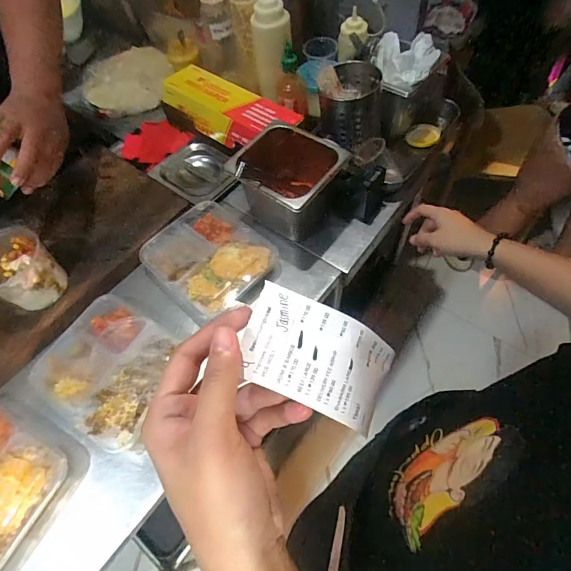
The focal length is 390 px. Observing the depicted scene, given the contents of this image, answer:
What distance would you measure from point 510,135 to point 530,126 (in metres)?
0.053

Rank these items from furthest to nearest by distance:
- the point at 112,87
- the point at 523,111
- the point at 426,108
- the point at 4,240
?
the point at 523,111 → the point at 112,87 → the point at 426,108 → the point at 4,240

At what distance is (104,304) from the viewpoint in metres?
0.660

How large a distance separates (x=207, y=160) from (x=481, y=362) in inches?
46.35

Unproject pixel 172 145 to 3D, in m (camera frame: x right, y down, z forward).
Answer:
(-0.280, -0.348, 0.951)

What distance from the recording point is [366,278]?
1519 millimetres

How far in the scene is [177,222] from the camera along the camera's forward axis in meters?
0.733

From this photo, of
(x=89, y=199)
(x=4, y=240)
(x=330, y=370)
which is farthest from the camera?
(x=89, y=199)

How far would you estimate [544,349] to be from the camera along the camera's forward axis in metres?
1.354

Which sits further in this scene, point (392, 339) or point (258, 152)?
point (392, 339)

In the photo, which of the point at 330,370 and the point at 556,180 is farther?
the point at 556,180

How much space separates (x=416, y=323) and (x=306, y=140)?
105.9 centimetres

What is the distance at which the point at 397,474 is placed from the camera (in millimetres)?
372

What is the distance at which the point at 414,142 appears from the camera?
33.93 inches

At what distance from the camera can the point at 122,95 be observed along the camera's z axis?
3.176ft

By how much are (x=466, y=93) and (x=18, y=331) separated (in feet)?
3.419

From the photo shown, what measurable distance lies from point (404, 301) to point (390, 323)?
0.359 feet

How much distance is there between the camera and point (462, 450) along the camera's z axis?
0.321 meters

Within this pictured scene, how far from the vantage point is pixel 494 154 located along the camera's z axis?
47.38 inches

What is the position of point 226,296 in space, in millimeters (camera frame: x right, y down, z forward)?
(-101, 17, 660)

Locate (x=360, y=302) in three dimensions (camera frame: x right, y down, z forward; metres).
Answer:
(0.299, 0.064, 1.569)

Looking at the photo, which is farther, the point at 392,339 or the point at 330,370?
the point at 392,339

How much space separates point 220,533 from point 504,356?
146.4 cm
